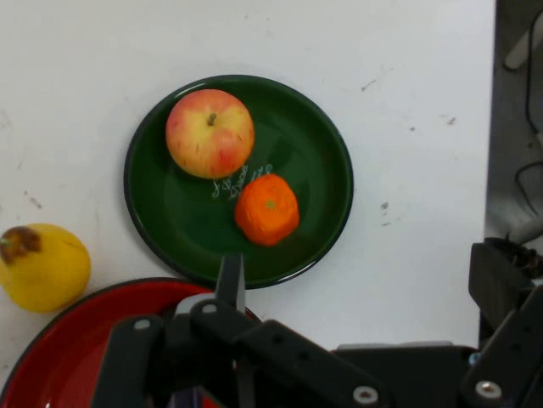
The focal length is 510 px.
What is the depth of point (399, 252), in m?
0.521
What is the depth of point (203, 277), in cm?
45.8
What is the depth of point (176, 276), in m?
0.486
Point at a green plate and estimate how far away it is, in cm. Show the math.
Pixel: (181, 212)
Edge pixels: (125, 171), (352, 190)
Size in the image = √((352 - 125)² + (190 - 171)²) = 228 px
Physical size ≈ 21.8 cm
Depth = focal length · physical size / size in the image = 510 · 21.8 / 228 = 48.8 cm
